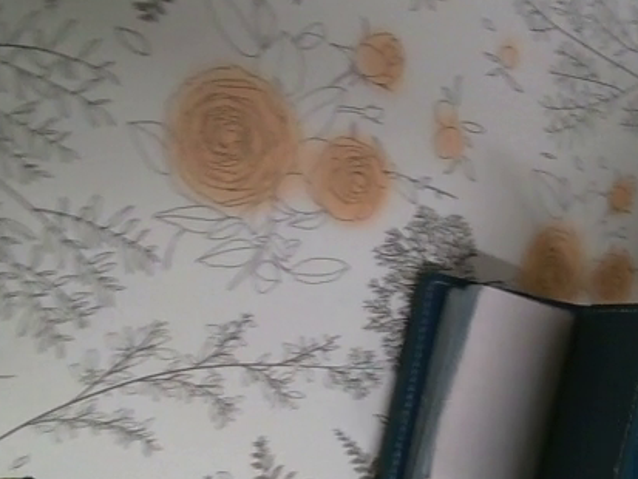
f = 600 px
Please estimate how far the spot at pixel (285, 441) lies from the spot at pixel (184, 135). Measure in inches. Format: JSON
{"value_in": 3.9}
What is the true 3D distance from the spot at pixel (498, 373) to the spot at pixel (581, 394)? Measure in inches. Format: JSON
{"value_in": 1.2}
Is the spot at pixel (498, 373) nearer to the camera than the spot at pixel (587, 178), or the other way round? Format: JSON
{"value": "spot at pixel (498, 373)"}
Out of the spot at pixel (465, 306) and the spot at pixel (73, 430), which is closer in? Format: JSON
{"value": "spot at pixel (73, 430)"}
